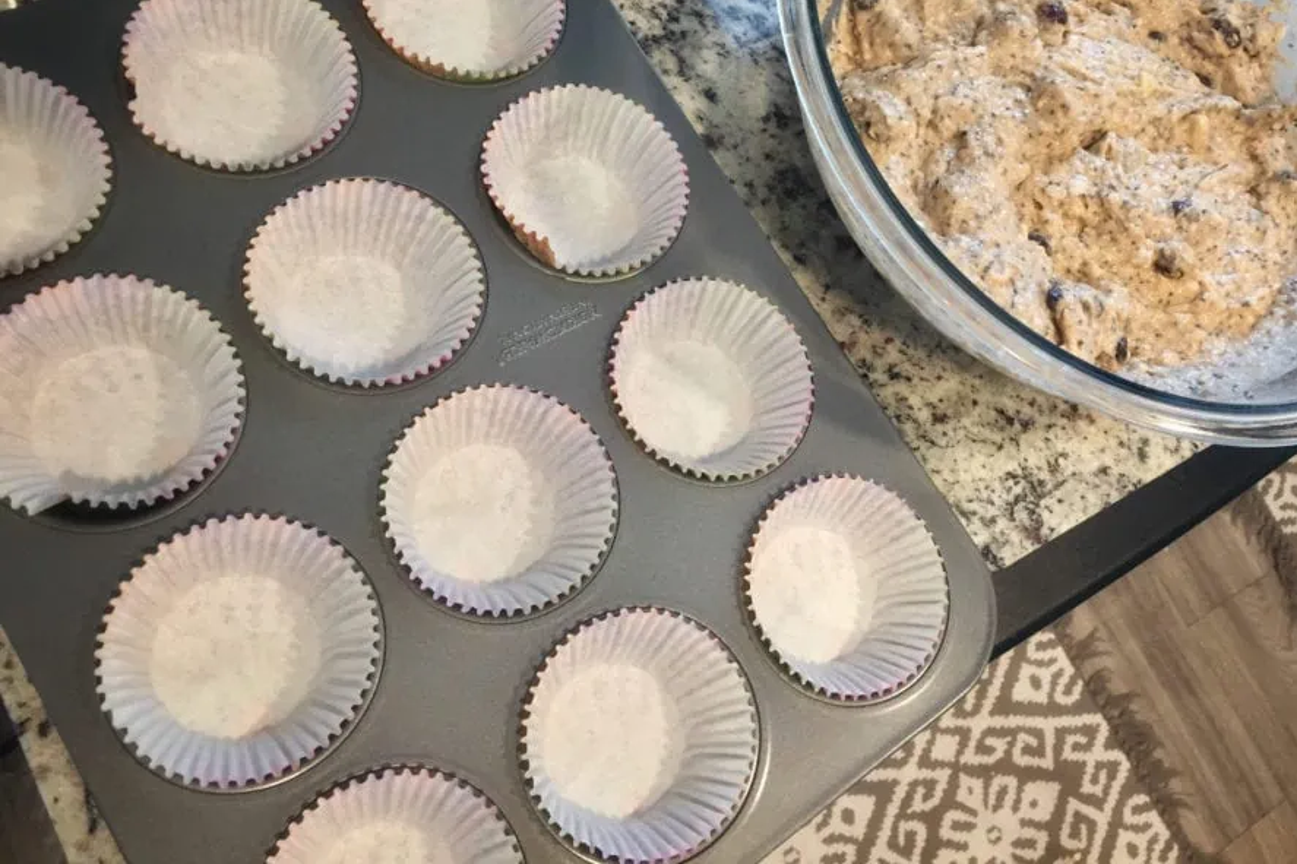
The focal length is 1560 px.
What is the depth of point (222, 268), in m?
0.405
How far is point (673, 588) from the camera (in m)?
0.396
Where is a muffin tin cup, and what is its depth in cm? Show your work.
Location: (239, 652)
Edges: (116, 730), (361, 570)
Size in pixels = √((361 − 116)² + (730 − 570)²) = 293 px
Real size ≈ 7.0 cm
Distance from the camera = focal length × real size / size in pixels = 1560 × 7.0 / 293 = 37.3 cm
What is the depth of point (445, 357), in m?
0.406
